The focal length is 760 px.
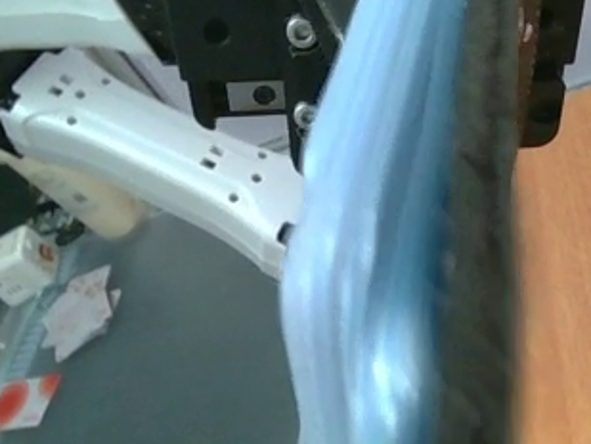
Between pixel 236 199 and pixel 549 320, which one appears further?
pixel 549 320

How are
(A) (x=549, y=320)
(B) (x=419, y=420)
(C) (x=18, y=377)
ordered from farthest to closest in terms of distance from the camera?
(C) (x=18, y=377), (A) (x=549, y=320), (B) (x=419, y=420)

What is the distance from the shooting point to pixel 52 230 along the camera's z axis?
0.949 meters

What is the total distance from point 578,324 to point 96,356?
45.3cm

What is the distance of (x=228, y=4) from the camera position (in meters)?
0.183

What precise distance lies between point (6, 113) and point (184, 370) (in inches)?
10.65

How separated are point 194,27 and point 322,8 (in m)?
0.054

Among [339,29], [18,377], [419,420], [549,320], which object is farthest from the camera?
[18,377]

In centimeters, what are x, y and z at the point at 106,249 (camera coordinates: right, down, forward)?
(-20.3, 3.1, 85.0)

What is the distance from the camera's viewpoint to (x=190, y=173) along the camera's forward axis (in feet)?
1.486

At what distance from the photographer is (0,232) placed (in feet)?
10.221

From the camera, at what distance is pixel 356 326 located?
0.060m

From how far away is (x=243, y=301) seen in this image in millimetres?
668

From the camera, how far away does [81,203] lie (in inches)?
31.69

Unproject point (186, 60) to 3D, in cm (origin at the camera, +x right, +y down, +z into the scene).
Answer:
(-2.7, -4.0, 19.5)

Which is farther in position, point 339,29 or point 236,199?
point 236,199

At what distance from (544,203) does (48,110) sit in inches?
13.89

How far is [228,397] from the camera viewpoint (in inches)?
23.58

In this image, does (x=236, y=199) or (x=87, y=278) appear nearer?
(x=236, y=199)

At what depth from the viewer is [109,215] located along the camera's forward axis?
2.700ft

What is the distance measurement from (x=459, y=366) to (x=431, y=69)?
0.092 feet

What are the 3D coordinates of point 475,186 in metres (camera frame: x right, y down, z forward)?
(0.015, -0.003, 0.062)

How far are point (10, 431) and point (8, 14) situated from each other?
1.516 feet
